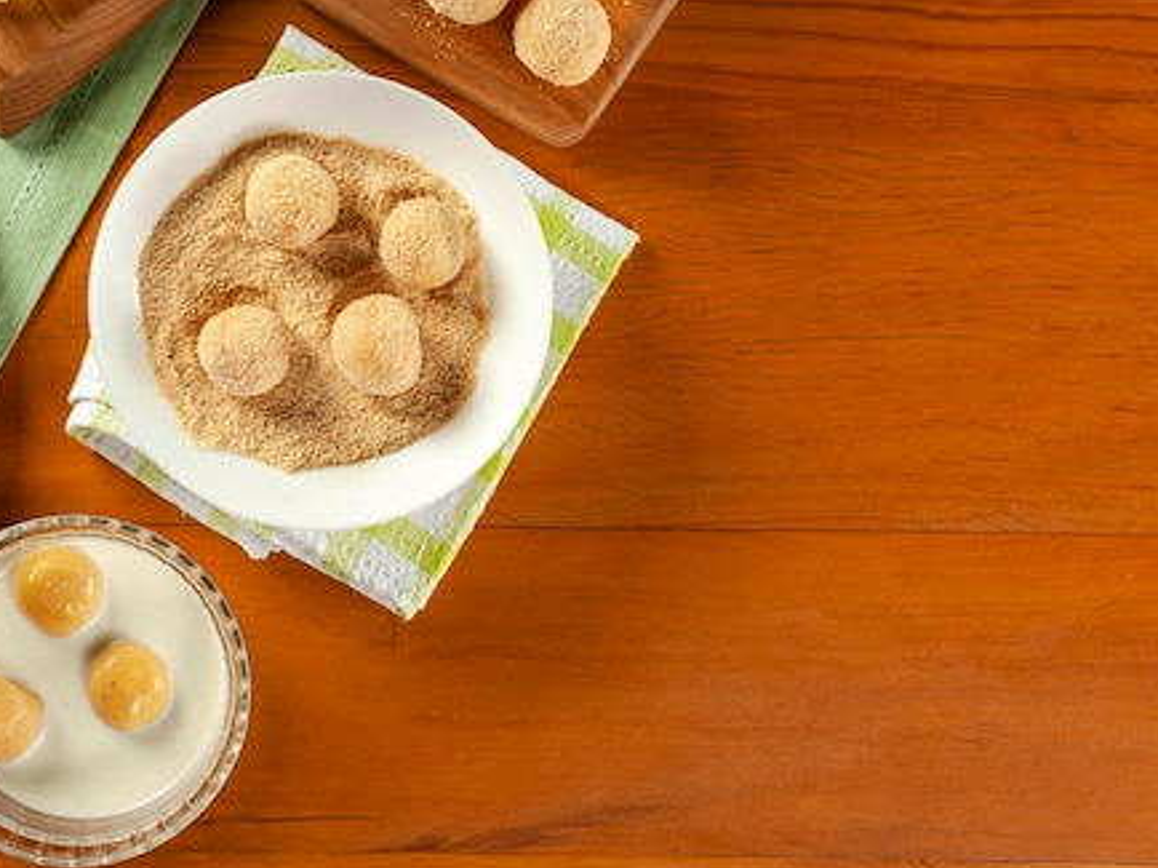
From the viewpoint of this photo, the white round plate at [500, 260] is 42 in away.
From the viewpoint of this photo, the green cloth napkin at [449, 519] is 42 in away.
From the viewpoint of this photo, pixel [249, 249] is 42 in away.
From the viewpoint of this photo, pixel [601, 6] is 42 in away.
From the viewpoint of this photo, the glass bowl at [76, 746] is 42 in away.
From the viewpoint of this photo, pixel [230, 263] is 42 in away.
